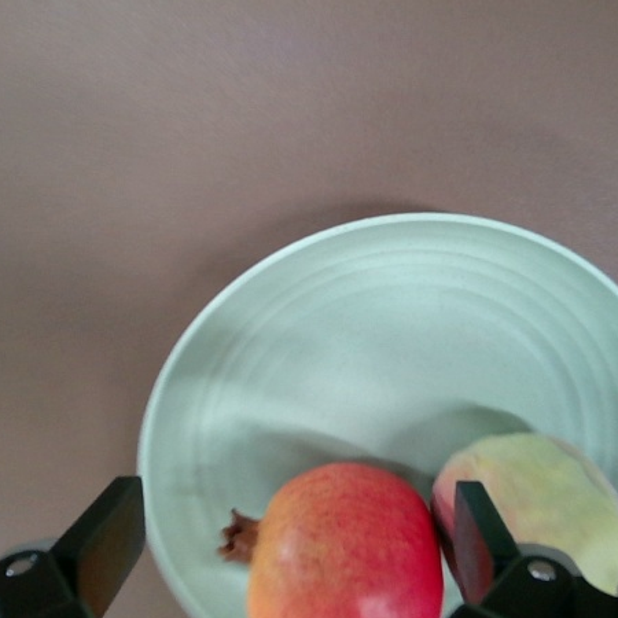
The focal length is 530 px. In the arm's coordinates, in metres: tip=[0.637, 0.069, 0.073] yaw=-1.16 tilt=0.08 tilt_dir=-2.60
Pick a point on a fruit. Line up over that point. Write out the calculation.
Fruit: pixel (342, 550)
Where the gripper would land: (310, 404)
Error right in the image ≈ 0.012 m
Error up in the image ≈ -0.024 m
Image right, in the arm's axes = (cos(yaw), sin(yaw)) = (cos(-1.16), sin(-1.16)) = (0.399, -0.917)
Image up, in the arm's axes = (-sin(yaw), cos(yaw)) = (0.917, 0.399)
Move = error right × image right + error up × image up = 0.012 × (0.399, -0.917) + (-0.024) × (0.917, 0.399) = (-0.017, -0.021) m
New position = tip + move = (0.637, 0.069) + (-0.017, -0.021) = (0.620, 0.048) m
Distance to move = √((-0.017)² + (-0.021)²) = 0.027 m
Lined up before the move (within 0.02 m)? 0.027 ≥ 0.02, so no
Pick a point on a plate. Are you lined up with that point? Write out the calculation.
Plate: pixel (394, 338)
Where the gripper would land: (310, 404)
Error right in the image ≈ 0.037 m
Error up in the image ≈ 0.030 m
Image right, in the arm's axes = (cos(yaw), sin(yaw)) = (cos(-1.16), sin(-1.16)) = (0.399, -0.917)
Image up, in the arm's axes = (-sin(yaw), cos(yaw)) = (0.917, 0.399)
Move = error right × image right + error up × image up = 0.037 × (0.399, -0.917) + 0.030 × (0.917, 0.399) = (0.042, -0.022) m
New position = tip + move = (0.637, 0.069) + (0.042, -0.022) = (0.679, 0.047) m
Distance to move = √(0.042² + (-0.022)²) = 0.047 m
Lined up (within 0.02 m)? 0.047 ≥ 0.02, so no
